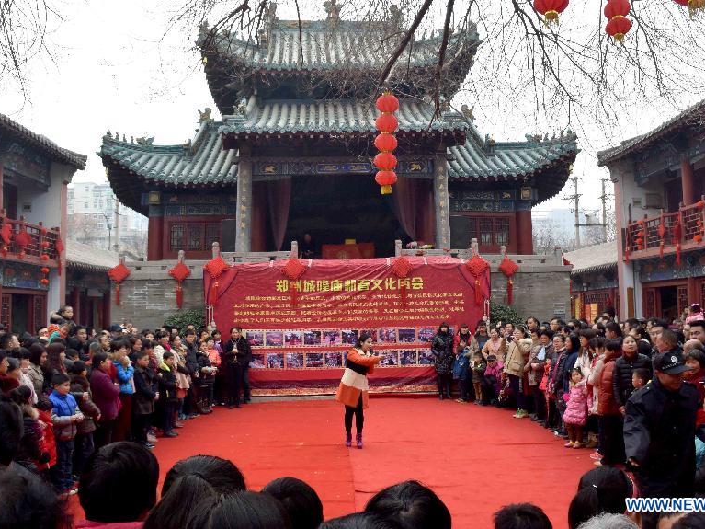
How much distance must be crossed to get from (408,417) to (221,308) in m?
4.58

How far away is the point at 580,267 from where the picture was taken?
23235 mm

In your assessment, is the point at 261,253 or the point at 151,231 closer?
the point at 261,253

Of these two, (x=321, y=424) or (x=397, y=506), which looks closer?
(x=397, y=506)

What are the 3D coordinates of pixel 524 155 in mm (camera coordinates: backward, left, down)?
(-17387, -5014, -3164)

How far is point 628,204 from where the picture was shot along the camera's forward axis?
56.7ft

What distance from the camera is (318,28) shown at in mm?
18117

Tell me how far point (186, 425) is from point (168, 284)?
4.59m

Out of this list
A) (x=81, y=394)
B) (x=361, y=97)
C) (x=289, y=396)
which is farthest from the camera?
(x=361, y=97)

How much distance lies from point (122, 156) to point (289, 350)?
770 cm

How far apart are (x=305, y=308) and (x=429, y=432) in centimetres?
448

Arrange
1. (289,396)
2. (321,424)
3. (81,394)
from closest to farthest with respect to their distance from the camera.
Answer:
(81,394) < (321,424) < (289,396)

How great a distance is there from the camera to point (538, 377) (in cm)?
895

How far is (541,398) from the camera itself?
29.3 feet

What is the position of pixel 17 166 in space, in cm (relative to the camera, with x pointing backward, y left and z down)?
(-1548, 866, -252)

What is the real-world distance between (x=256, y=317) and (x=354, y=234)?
6.77 meters

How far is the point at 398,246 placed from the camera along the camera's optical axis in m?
12.5

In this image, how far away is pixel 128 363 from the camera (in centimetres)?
708

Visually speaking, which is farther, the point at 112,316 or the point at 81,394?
the point at 112,316

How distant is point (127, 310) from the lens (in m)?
12.9

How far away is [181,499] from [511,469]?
521cm

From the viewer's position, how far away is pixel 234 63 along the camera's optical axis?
318 inches

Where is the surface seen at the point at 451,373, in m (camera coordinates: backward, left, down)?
(-11.37, -1.89, 2.07)
